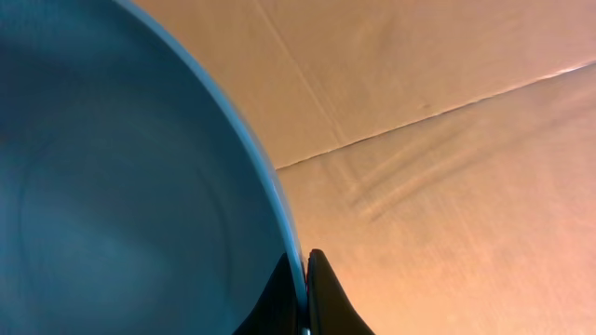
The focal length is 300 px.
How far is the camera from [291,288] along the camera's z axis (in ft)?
0.24

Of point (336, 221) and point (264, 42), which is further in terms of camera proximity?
point (336, 221)

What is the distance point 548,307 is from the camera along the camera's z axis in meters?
0.34

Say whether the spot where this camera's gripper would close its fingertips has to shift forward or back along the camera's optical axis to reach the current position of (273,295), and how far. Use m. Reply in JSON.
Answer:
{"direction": "back", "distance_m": 0.027}

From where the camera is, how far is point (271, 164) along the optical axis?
38.6 centimetres

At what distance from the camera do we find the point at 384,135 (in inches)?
11.90

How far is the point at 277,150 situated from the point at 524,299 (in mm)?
333

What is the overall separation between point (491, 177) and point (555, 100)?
8.4cm

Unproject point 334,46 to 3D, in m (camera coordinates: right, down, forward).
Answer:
(0.036, -0.108, 0.271)

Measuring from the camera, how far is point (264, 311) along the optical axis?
6.1 centimetres

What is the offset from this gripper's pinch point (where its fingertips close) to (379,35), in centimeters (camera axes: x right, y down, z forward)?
(7.0, -14.3, 15.5)

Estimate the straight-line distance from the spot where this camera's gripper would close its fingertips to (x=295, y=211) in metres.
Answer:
0.32

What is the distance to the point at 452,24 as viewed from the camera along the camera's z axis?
0.22m

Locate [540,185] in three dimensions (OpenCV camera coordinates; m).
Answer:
(0.220, 0.018, 0.268)

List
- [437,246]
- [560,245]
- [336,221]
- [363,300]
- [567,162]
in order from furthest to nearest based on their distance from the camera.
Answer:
1. [363,300]
2. [336,221]
3. [437,246]
4. [560,245]
5. [567,162]

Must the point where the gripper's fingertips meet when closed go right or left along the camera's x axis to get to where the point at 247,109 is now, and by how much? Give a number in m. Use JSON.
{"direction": "left", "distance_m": 0.056}

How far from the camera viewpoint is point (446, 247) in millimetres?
347

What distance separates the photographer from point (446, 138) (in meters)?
0.28

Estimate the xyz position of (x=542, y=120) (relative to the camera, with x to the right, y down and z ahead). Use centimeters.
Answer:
(19.7, -3.6, 23.8)

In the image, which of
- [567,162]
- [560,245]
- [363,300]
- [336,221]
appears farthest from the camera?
[363,300]

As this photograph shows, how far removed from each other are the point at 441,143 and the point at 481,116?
4.1cm

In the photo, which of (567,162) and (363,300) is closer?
(567,162)

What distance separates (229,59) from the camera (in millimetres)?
325

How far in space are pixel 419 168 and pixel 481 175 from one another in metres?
0.06

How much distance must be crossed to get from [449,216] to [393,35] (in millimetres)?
198

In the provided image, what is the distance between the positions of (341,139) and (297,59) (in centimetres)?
9.5

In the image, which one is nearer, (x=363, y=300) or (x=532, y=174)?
(x=532, y=174)
